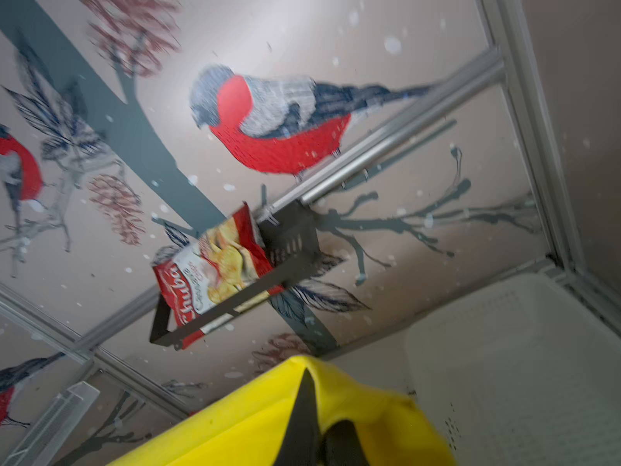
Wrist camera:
1. From where this photo was taken, how far away is the surface at x=305, y=87? Use a full sentence.
Measured from the camera, the surface at x=305, y=87 is 0.455 m away.
2. Please report the distance between the lens and the surface at x=366, y=58. Use a full sentence.
Relative to the camera, the surface at x=366, y=58 sits at a depth of 0.422 m.
3. distance camera the surface at x=207, y=136
Use a full sentence.
From where the picture was taken, the surface at x=207, y=136 is about 0.516 m away.
4. nearer the camera? the surface at x=221, y=39 or the surface at x=58, y=109
Use a full sentence.
Of the two, the surface at x=221, y=39 and the surface at x=58, y=109, the one nearest the camera is the surface at x=221, y=39.
